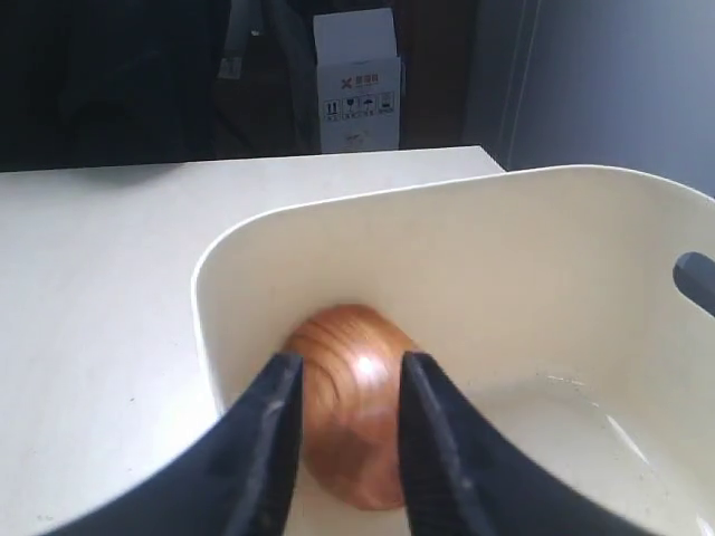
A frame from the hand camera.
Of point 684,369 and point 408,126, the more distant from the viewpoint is point 408,126.
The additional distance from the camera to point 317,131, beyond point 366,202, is 1.129 metres.
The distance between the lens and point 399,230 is 0.301 metres.
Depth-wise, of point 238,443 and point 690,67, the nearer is point 238,443.
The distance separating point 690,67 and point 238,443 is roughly 0.955 metres.
